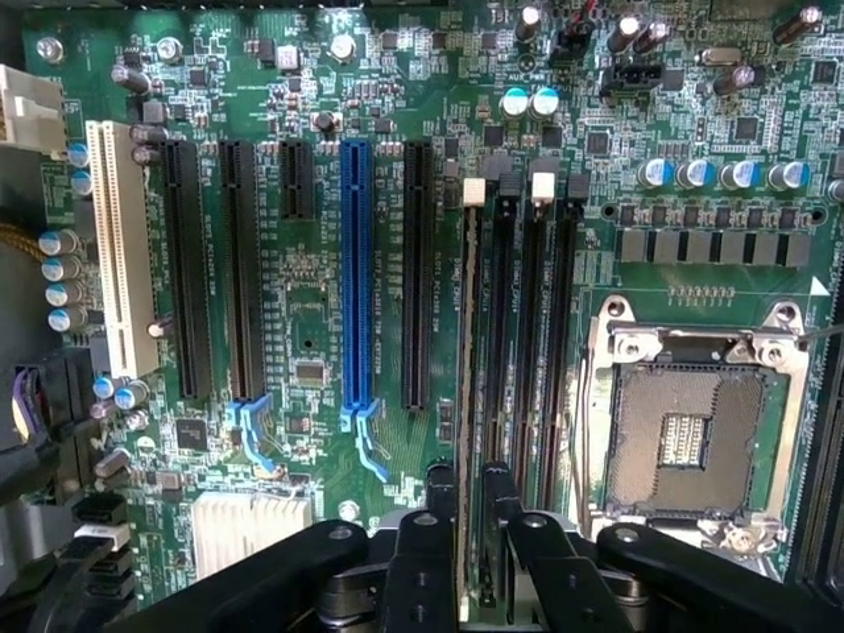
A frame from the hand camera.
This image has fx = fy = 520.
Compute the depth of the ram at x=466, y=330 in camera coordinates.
Estimated at 17.9 cm.
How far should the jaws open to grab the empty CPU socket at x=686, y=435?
Around 4.7 cm, I'd say.
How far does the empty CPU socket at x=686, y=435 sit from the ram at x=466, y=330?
About 8.7 cm apart.
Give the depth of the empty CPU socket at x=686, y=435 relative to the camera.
The camera is 18.3 cm from the empty CPU socket at x=686, y=435.
